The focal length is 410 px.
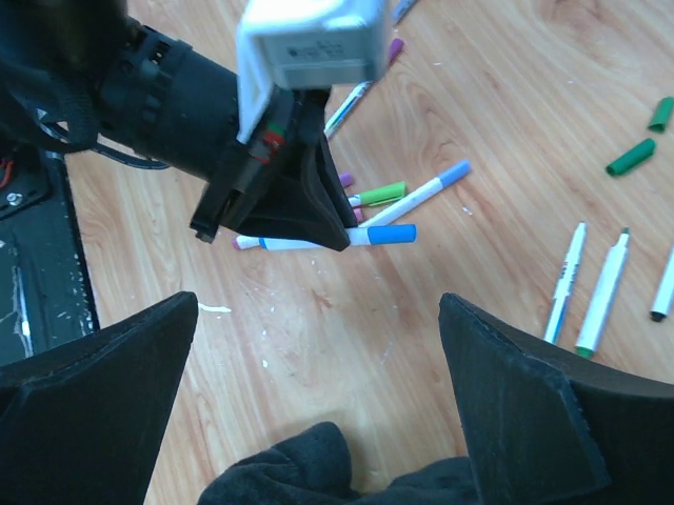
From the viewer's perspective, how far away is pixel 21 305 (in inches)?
16.02

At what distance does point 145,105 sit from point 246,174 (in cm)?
5.2

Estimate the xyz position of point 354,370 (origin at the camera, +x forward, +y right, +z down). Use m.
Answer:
(0.331, 0.017, 0.098)

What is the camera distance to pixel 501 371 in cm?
9.5

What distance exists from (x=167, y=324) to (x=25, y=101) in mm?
155

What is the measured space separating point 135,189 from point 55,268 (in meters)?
0.11

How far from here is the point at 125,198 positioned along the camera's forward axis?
1.414 feet

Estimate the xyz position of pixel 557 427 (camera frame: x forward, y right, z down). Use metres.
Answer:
(0.072, 0.040, 0.032)

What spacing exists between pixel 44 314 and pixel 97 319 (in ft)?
0.19

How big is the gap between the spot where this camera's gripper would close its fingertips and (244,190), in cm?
8.3

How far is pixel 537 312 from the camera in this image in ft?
1.05

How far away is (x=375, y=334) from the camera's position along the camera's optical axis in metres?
0.34

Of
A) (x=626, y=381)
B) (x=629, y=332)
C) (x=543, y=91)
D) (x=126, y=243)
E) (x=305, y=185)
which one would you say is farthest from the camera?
(x=126, y=243)

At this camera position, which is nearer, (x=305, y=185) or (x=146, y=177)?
(x=305, y=185)

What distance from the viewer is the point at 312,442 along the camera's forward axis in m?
0.28

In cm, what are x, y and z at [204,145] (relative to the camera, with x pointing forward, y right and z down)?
(19.1, -6.0, -4.9)

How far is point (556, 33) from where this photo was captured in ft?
1.31

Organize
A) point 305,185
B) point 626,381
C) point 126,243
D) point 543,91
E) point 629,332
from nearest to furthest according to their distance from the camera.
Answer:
point 626,381
point 305,185
point 629,332
point 543,91
point 126,243

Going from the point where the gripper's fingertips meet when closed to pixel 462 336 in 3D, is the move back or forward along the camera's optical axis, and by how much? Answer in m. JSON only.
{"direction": "back", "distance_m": 0.026}

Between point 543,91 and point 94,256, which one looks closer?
point 543,91

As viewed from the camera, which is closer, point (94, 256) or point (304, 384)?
point (304, 384)

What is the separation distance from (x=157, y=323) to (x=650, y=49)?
476 millimetres

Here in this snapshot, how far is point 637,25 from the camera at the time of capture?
0.39m

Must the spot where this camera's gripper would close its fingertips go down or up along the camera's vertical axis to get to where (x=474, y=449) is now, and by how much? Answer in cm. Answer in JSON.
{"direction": "down", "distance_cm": 3.6}

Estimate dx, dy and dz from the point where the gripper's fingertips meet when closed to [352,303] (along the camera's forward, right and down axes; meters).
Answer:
(0.201, 0.022, 0.026)

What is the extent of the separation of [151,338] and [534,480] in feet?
0.32

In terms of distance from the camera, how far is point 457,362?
0.418ft
